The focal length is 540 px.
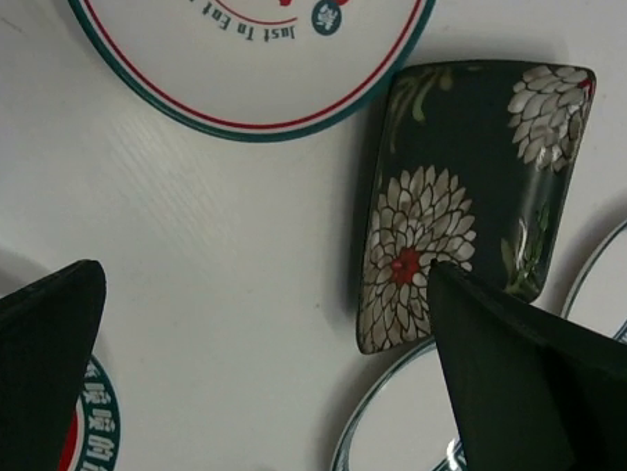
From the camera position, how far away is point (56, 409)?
118 mm

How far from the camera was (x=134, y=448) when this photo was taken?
32.0 cm

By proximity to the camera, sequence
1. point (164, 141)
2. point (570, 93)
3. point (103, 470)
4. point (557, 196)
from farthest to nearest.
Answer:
point (557, 196) > point (570, 93) > point (103, 470) > point (164, 141)

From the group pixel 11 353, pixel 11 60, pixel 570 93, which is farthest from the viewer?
pixel 570 93

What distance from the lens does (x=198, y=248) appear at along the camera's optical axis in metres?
0.291

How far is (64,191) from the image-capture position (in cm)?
24.1

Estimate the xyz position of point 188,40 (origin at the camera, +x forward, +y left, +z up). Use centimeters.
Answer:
(23.9, 5.7, 8.8)

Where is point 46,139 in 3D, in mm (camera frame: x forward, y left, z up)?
(228, 117, 42)

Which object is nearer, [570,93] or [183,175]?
[183,175]

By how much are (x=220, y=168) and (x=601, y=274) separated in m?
0.437

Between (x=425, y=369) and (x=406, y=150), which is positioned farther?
(x=425, y=369)

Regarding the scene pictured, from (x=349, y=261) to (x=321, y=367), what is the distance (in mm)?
81

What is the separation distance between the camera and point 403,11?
0.286m

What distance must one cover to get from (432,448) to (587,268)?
21.5 centimetres

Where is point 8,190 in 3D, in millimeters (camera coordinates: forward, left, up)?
(228, 133, 20)

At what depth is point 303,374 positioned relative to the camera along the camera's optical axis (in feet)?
1.227

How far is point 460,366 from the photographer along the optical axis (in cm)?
12.6

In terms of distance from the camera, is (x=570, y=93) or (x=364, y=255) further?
(x=570, y=93)

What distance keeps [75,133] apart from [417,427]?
37.0 centimetres

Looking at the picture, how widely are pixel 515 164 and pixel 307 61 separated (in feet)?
0.647

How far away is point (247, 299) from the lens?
0.323m

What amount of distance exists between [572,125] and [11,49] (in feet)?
1.179

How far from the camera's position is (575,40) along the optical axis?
1.309 ft
